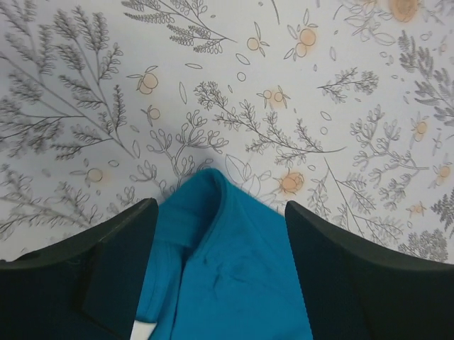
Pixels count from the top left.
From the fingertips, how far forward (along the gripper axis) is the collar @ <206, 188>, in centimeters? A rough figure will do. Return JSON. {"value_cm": 3}
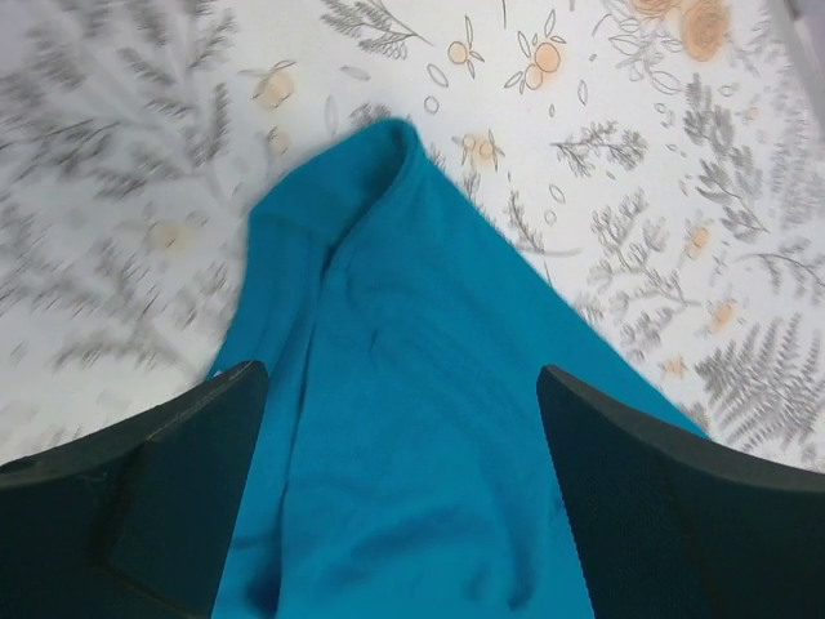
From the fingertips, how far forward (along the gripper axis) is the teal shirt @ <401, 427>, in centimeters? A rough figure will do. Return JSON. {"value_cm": 3}
